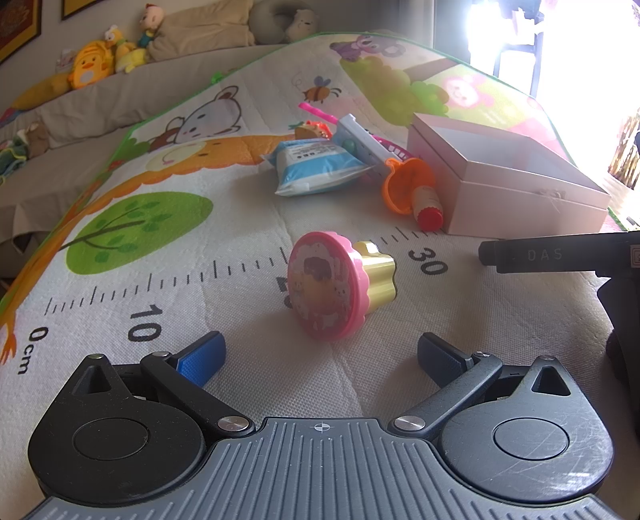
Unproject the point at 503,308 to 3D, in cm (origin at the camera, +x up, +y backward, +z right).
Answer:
(-3.1, -17.6, 12.6)

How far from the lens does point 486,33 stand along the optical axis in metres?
2.07

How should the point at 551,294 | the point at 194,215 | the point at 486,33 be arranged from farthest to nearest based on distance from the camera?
the point at 486,33 → the point at 194,215 → the point at 551,294

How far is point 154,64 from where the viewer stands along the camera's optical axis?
927 mm

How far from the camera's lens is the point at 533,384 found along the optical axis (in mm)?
65

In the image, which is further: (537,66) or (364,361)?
(537,66)

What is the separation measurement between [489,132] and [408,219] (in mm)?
248

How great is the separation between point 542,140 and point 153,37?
151.6cm

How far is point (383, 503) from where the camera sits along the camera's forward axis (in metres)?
0.04

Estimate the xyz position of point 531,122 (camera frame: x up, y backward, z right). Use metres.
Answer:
(0.274, -0.424, 0.409)

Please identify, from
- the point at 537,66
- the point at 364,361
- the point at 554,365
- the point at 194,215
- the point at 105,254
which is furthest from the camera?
the point at 537,66

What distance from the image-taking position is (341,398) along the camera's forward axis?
13.2 cm

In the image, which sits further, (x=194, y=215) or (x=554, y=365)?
(x=194, y=215)

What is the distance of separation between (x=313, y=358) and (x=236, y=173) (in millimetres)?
262

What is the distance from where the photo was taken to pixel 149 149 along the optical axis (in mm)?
614

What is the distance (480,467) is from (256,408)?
0.11 m

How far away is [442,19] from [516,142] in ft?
2.57

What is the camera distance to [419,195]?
0.25 m

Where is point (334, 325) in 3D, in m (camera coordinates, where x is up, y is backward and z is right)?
(-0.029, -0.137, 0.006)

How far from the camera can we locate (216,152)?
0.41 metres

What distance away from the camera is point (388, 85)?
52.0 cm

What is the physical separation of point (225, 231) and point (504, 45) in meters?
3.45
